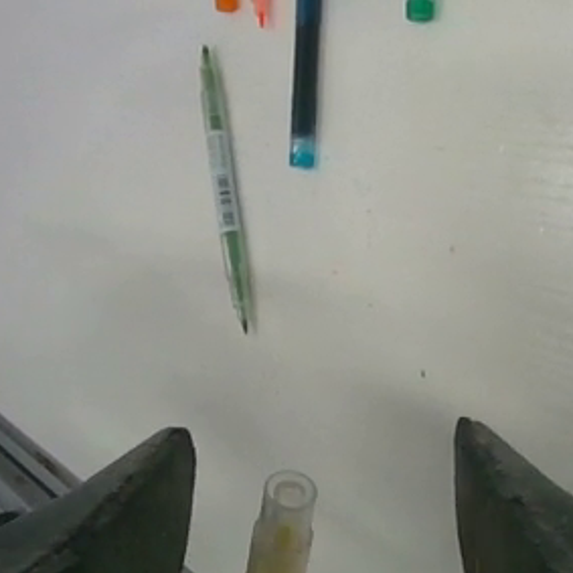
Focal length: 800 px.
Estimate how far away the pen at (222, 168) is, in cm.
37.9
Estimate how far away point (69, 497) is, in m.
0.108
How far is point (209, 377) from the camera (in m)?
0.379
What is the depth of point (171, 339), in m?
0.402
